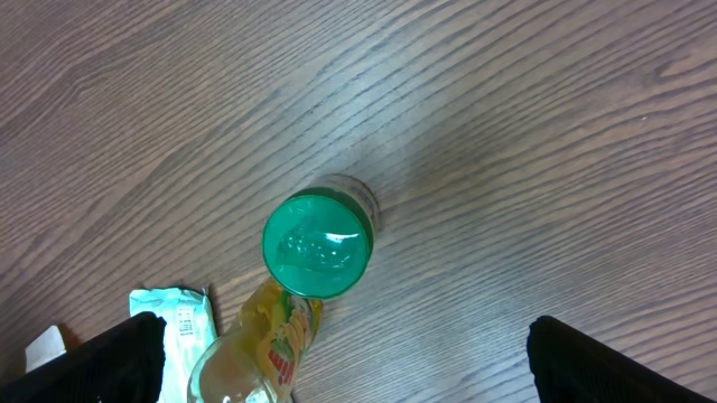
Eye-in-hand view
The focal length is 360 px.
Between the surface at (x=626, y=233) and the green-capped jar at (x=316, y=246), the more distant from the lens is the surface at (x=626, y=233).
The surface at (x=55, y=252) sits 0.336 m from the camera.
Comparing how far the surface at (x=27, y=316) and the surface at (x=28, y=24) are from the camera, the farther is the surface at (x=27, y=316).
